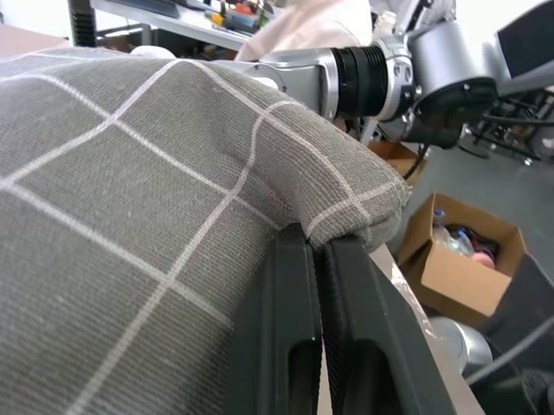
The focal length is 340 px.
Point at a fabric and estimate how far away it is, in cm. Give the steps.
Pixel: (310, 23)
Edge pixels: (256, 33), (370, 18)
Size in the image = √((370 - 256)² + (33 - 18)²) = 115 px
Physical size ≈ 28.9 cm
Depth = focal length × physical size / size in the image = 340 × 28.9 / 115 = 85.4 cm
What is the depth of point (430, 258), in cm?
100.1
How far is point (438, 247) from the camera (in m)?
1.023
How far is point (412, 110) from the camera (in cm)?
29.3
